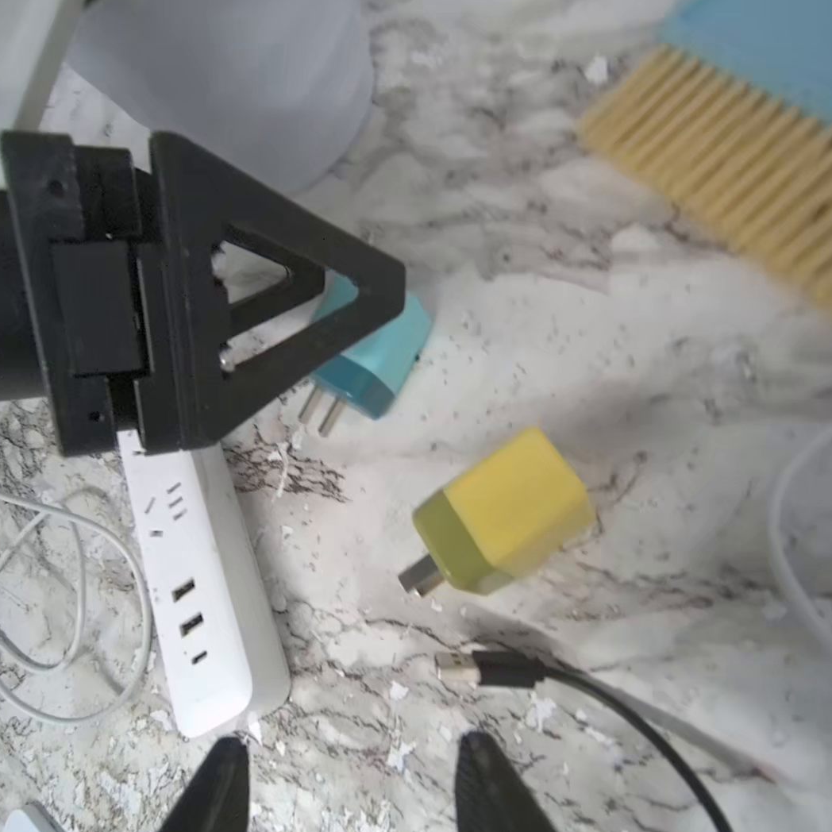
To help a person at the camera spot the power strip, should I tell them it's left or right of the yellow charger?

left

Counting sideways only, which of the power strip or the yellow charger sits farther from the left side of the frame?

the yellow charger

Relative to the yellow charger, does the power strip belong to the background or the foreground of the shot?

the background

